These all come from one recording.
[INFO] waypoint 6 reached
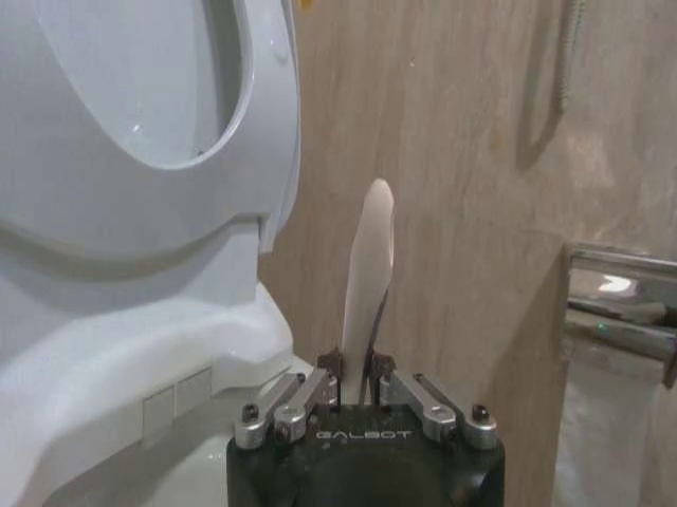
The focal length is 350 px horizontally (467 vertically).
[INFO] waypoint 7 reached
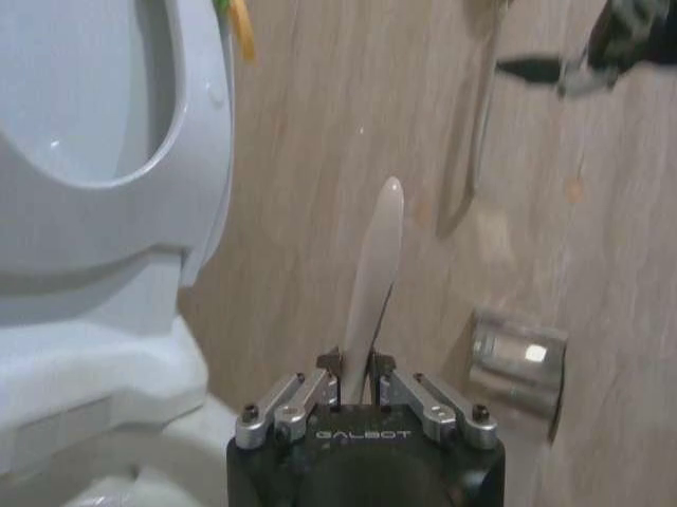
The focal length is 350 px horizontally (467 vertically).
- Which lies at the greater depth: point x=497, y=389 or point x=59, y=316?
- point x=497, y=389
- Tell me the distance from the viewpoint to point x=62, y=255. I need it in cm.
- approx. 30.7 centimetres
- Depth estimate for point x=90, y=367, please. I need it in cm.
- approx. 34.1 centimetres
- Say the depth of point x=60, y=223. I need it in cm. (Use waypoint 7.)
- approx. 29.5 centimetres
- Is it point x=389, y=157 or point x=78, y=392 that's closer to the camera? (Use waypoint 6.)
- point x=78, y=392
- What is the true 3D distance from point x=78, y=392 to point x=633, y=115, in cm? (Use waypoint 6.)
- approx. 75.0 centimetres
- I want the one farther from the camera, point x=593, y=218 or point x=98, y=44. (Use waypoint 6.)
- point x=593, y=218
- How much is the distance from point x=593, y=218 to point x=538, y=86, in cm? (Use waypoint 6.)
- approx. 19.0 centimetres
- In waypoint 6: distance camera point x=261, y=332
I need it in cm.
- approx. 43.1 centimetres
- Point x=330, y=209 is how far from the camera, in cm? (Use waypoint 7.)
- approx. 74.7 centimetres
